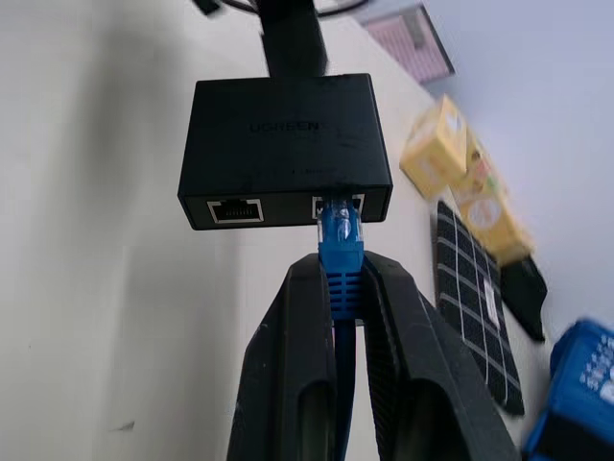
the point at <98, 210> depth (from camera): 17.5 centimeters
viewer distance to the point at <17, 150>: 16.2 centimeters
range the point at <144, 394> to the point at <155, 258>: 6.2 centimeters
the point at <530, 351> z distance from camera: 48.6 centimeters
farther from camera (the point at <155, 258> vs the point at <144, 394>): the point at <155, 258>
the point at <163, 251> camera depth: 18.8 centimeters
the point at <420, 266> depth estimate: 37.4 centimeters
